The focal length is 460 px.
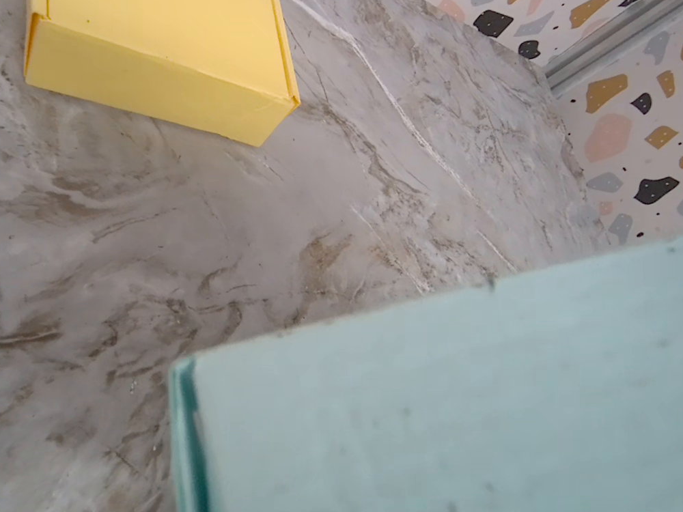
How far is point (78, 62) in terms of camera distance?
0.669ft

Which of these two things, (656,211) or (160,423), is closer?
(160,423)

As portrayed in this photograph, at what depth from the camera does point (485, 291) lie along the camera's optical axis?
3.09 inches

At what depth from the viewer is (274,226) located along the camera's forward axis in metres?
0.29

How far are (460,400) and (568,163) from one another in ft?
2.27

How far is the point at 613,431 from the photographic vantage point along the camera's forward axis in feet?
0.23

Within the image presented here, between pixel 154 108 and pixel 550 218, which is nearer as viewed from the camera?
pixel 154 108

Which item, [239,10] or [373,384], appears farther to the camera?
[239,10]

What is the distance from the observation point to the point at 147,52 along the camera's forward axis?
0.706 ft

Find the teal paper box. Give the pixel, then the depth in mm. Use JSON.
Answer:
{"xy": [497, 443], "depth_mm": 66}

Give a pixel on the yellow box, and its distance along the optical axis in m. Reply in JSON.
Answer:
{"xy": [156, 3], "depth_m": 0.229}

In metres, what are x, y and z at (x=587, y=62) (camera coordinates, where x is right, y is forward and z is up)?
(0.330, 0.778, 0.256)

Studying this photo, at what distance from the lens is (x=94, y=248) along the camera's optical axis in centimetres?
20.5

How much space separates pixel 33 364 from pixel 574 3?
0.76 metres

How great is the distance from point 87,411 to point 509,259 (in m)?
0.41

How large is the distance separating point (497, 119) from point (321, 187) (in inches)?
12.87

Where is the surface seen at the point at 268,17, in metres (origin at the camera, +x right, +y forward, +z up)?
(-0.048, 0.293, 0.141)

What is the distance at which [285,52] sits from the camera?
0.29 metres

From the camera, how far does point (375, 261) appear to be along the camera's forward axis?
0.35 meters
